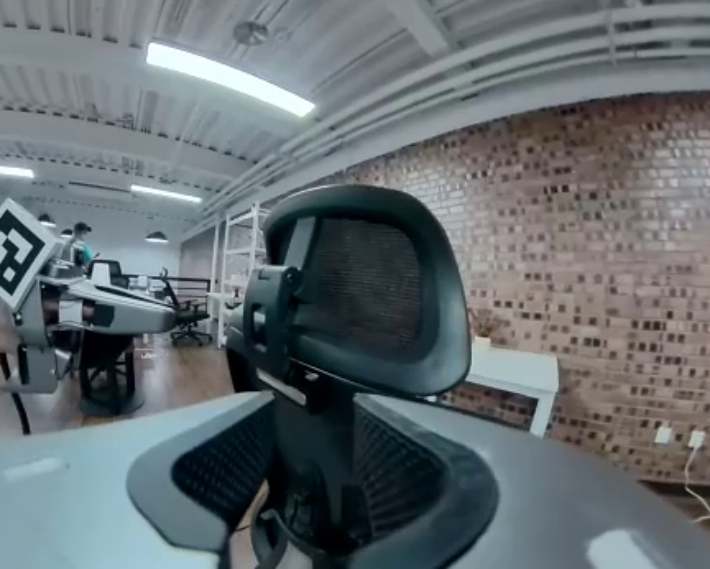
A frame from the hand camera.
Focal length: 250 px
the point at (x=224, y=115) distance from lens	2.3 metres
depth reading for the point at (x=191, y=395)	1.9 metres
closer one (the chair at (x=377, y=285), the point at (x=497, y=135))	The chair at (x=377, y=285)
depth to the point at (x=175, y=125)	2.3 metres
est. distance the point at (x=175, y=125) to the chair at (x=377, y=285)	3.7 metres
